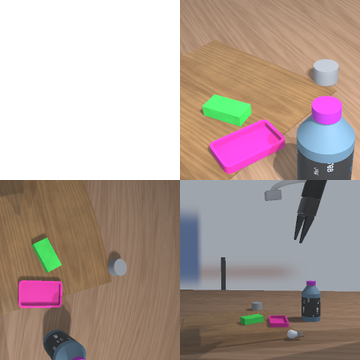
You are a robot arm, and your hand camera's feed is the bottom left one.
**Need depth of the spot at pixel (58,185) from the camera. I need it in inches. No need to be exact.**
15 inches

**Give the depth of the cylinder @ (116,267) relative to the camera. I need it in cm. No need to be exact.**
40 centimetres

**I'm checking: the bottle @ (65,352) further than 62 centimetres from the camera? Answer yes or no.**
No

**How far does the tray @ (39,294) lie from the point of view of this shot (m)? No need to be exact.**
0.33 metres

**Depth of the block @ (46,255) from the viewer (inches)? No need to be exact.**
13 inches

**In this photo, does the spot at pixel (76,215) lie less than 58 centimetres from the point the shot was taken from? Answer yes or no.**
Yes

